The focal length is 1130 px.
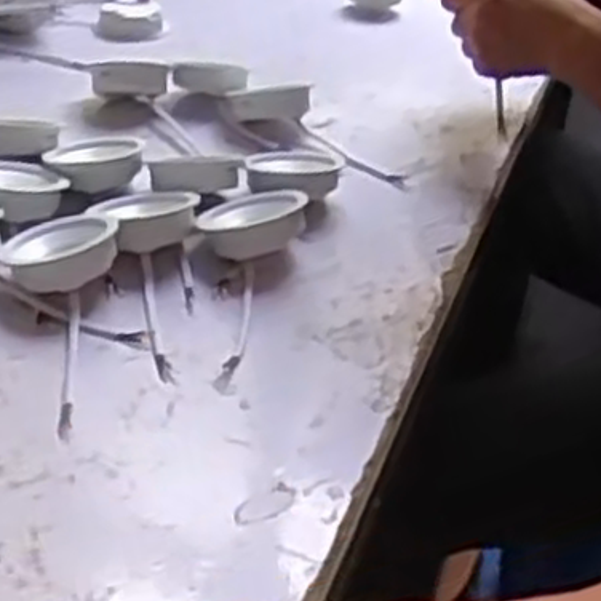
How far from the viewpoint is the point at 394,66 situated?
1.068 m

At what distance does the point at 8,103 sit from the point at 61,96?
0.045 m

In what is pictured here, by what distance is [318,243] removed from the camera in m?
0.760

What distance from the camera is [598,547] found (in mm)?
859

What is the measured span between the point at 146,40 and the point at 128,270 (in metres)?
0.462

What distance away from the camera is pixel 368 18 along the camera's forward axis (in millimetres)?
1198

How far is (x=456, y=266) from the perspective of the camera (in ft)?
2.486

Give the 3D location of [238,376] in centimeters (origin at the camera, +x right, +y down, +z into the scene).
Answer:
(-3.4, 4.1, 62.5)

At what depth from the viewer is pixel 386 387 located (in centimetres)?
63.3

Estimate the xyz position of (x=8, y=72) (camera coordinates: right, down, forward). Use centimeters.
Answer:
(-25.9, -20.2, 97.7)

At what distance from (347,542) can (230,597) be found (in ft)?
0.227

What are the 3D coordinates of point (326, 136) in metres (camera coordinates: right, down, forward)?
(0.022, -0.133, 0.913)

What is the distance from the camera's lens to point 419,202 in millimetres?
829

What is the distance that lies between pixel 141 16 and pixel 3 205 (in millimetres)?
449

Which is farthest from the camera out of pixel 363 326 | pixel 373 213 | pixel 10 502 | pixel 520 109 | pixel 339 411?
pixel 520 109

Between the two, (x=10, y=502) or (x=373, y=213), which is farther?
(x=373, y=213)

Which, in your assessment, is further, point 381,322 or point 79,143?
point 79,143

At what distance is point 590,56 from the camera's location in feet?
2.575

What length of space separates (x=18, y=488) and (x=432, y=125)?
0.533 metres

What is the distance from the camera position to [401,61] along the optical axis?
1.079 metres

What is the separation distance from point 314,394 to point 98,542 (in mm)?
155

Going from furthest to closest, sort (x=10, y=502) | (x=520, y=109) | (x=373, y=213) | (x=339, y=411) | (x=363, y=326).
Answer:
1. (x=520, y=109)
2. (x=373, y=213)
3. (x=363, y=326)
4. (x=339, y=411)
5. (x=10, y=502)

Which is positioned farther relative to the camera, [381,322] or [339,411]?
[381,322]
